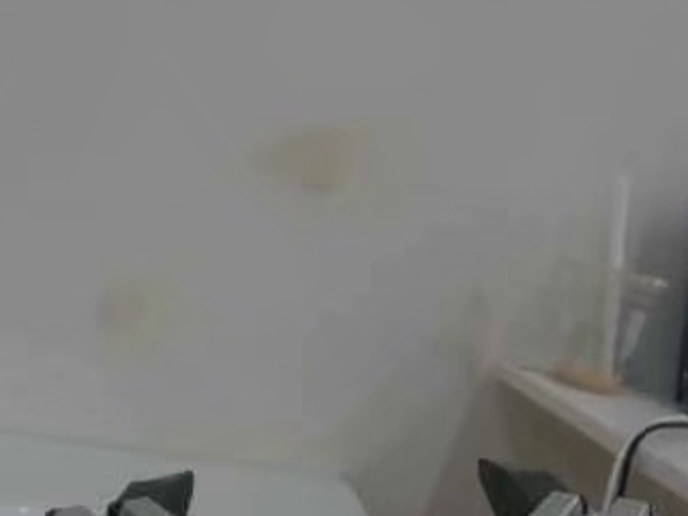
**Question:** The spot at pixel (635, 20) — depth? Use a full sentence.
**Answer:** The estimated depth of the spot at pixel (635, 20) from the camera is 31.5 in.

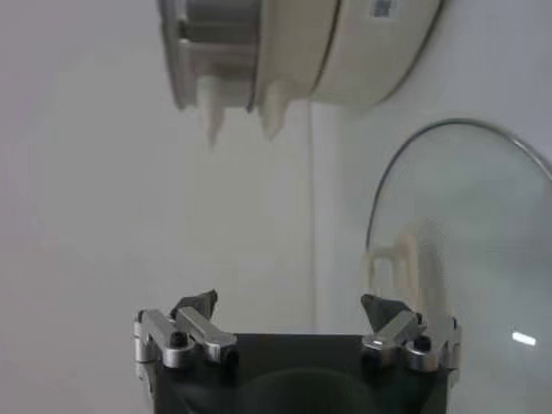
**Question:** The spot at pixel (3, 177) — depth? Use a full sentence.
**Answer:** The estimated depth of the spot at pixel (3, 177) from the camera is 24.0 in.

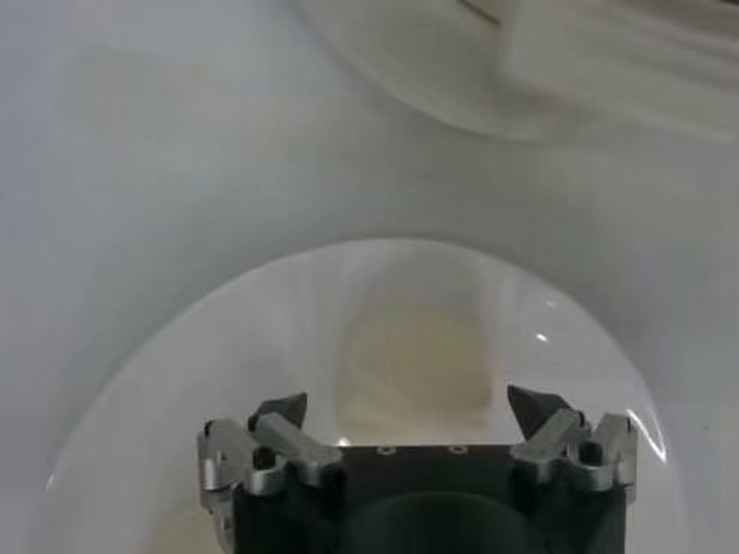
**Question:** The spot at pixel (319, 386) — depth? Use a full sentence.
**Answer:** The estimated depth of the spot at pixel (319, 386) from the camera is 9.3 in.

